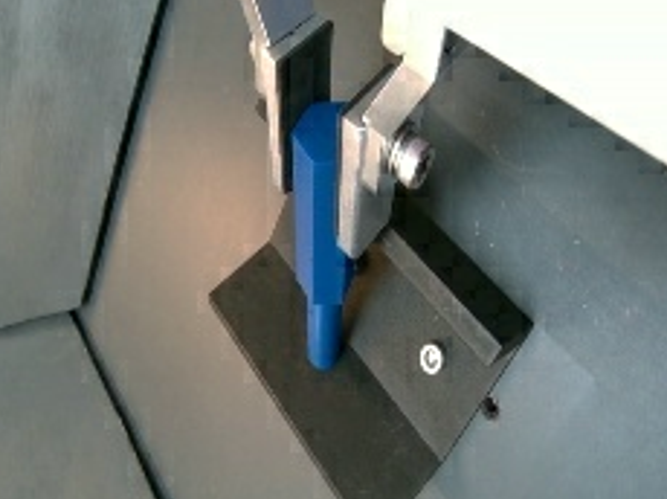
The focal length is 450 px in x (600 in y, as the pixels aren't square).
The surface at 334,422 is 1.0 inches above the table.
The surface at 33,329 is 1.1 inches above the table.
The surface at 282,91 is 3.5 inches above the table.
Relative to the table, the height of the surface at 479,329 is 1.9 inches.
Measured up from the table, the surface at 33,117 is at 1.9 inches.
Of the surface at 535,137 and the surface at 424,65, the surface at 424,65 is higher.
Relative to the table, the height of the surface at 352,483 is 1.3 inches.
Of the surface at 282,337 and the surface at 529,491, the surface at 529,491 is lower.
